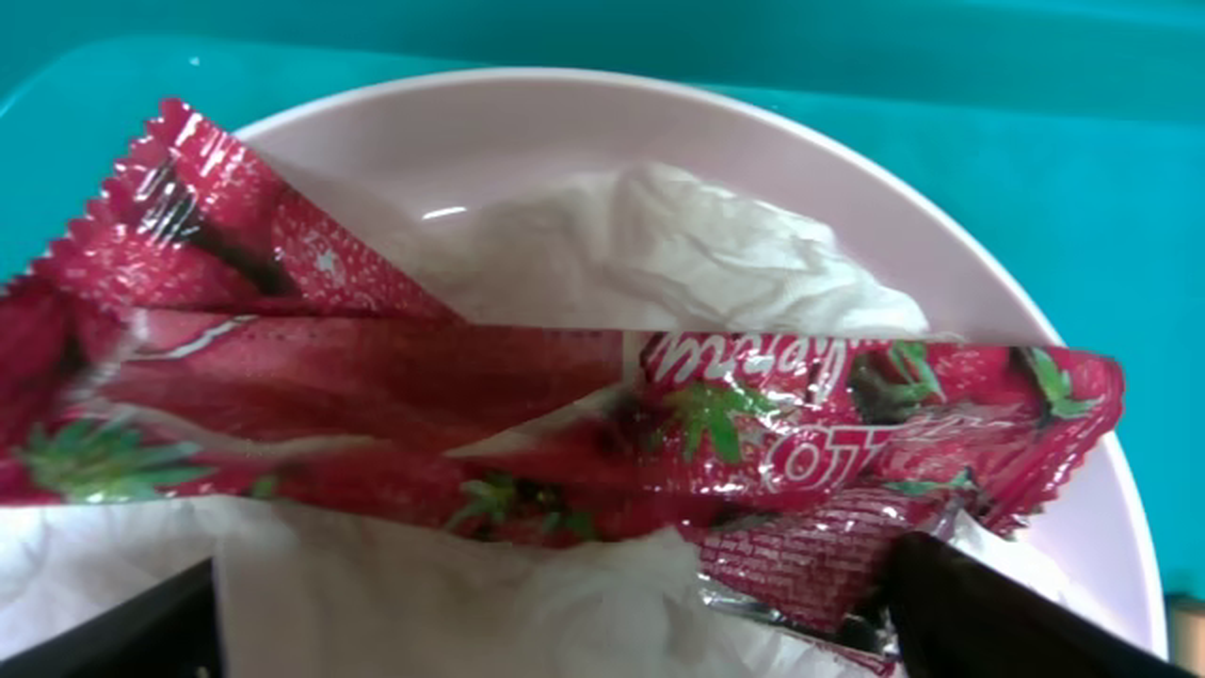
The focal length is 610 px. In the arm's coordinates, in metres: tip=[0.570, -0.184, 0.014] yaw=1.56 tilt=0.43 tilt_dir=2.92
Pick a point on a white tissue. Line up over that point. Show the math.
White tissue: pixel (641, 245)
Spot straight below the gripper: (597, 557)
Offset right in the picture ~ 0.006 m
Offset up in the picture ~ 0.049 m
Picture right, in the arm's axes = (cos(yaw), sin(yaw)) = (cos(1.56), sin(1.56)) = (0.011, 1.000)
Picture up, in the arm's axes = (-sin(yaw), cos(yaw)) = (-1.000, 0.011)
Move = offset right * picture right + offset up * picture up = 0.006 * (0.011, 1.000) + 0.049 * (-1.000, 0.011) = (-0.049, 0.007) m
New position = tip + move = (0.570, -0.184) + (-0.049, 0.007) = (0.521, -0.177) m
Length of the move = sqrt((-0.049)**2 + 0.007**2) = 0.049 m
Lined up before moving (within 0.02 m)? 0.049 >= 0.02, so no
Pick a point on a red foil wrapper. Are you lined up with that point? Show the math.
Red foil wrapper: pixel (563, 394)
Spot straight below the gripper: (597, 557)
Offset right in the picture ~ -0.006 m
Offset up in the picture ~ 0.028 m
Picture right, in the arm's axes = (cos(yaw), sin(yaw)) = (cos(1.56), sin(1.56)) = (0.011, 1.000)
Picture up, in the arm's axes = (-sin(yaw), cos(yaw)) = (-1.000, 0.011)
Move = offset right * picture right + offset up * picture up = -0.006 * (0.011, 1.000) + 0.028 * (-1.000, 0.011) = (-0.028, -0.006) m
New position = tip + move = (0.570, -0.184) + (-0.028, -0.006) = (0.542, -0.190) m
Length of the move = sqrt((-0.028)**2 + (-0.006)**2) = 0.029 m
Lined up (within 0.02 m)? 0.029 >= 0.02, so no
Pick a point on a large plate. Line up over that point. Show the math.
Large plate: pixel (1100, 513)
Spot straight below the gripper: (597, 557)
Offset right in the picture ~ 0.076 m
Offset up in the picture ~ 0.009 m
Picture right, in the arm's axes = (cos(yaw), sin(yaw)) = (cos(1.56), sin(1.56)) = (0.011, 1.000)
Picture up, in the arm's axes = (-sin(yaw), cos(yaw)) = (-1.000, 0.011)
Move = offset right * picture right + offset up * picture up = 0.076 * (0.011, 1.000) + 0.009 * (-1.000, 0.011) = (-0.008, 0.076) m
New position = tip + move = (0.570, -0.184) + (-0.008, 0.076) = (0.562, -0.108) m
Length of the move = sqrt((-0.008)**2 + 0.076**2) = 0.076 m
Lined up before moving (within 0.02 m)? 0.076 >= 0.02, so no
